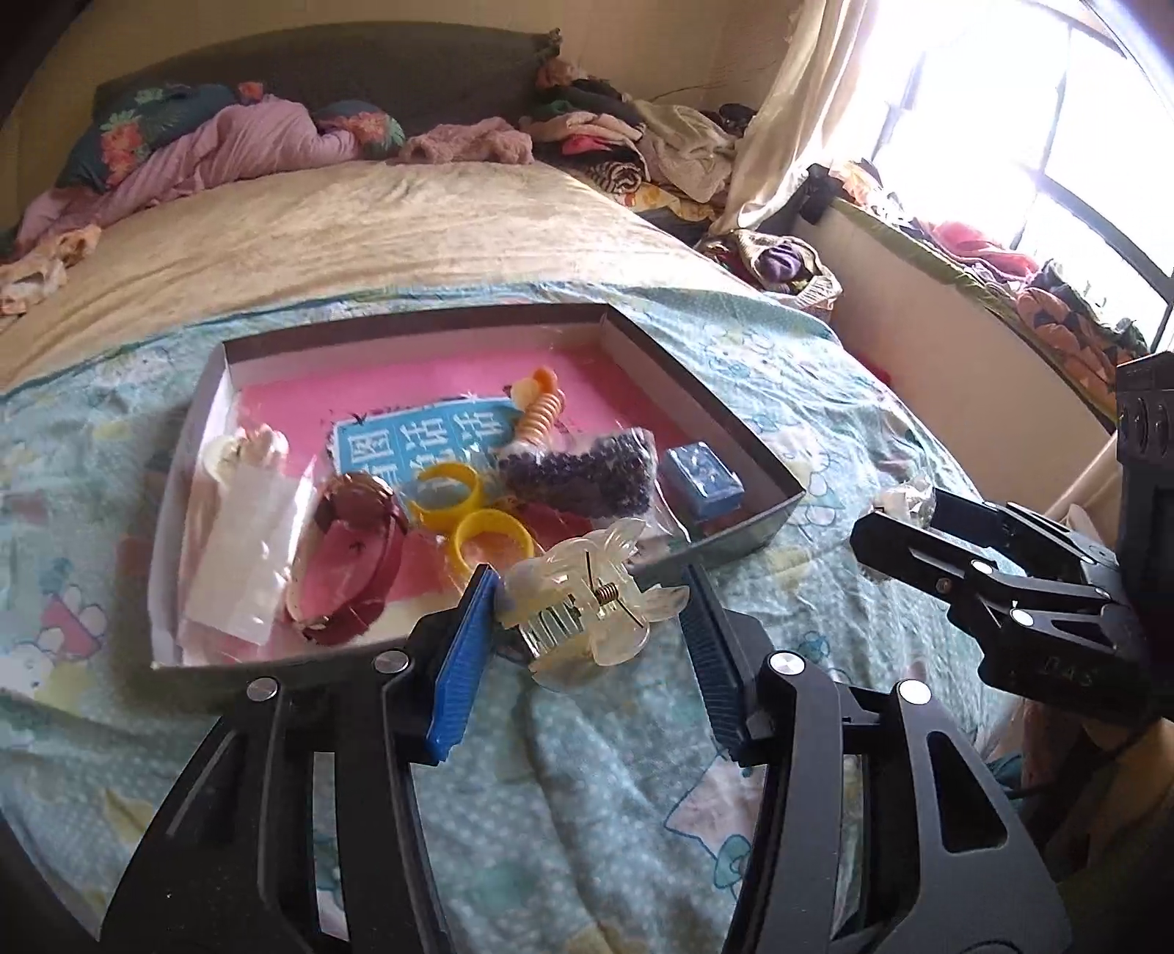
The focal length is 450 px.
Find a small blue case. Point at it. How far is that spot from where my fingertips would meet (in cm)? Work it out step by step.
Where the fingertips would meet: at (585, 586), depth ≈ 13.1 cm
Small blue case: at (703, 481), depth ≈ 22.6 cm
Forward = object depth − fingertip depth = 22.6 − 13.1 = 9.5 cm
Right of the fingertips ≈ 6.0 cm
Down from the fingertips ≈ -2.8 cm
Total distance = √(forward² + right² + down²) = √(9.5² + 6.0² + (-2.8)²) = 11.6 cm
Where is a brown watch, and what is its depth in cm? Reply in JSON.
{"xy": [356, 498], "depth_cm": 17.0}
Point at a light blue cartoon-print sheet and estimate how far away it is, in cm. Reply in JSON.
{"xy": [588, 820], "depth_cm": 12.7}
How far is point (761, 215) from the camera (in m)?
1.445
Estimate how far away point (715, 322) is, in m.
0.475
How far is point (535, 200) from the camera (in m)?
0.792
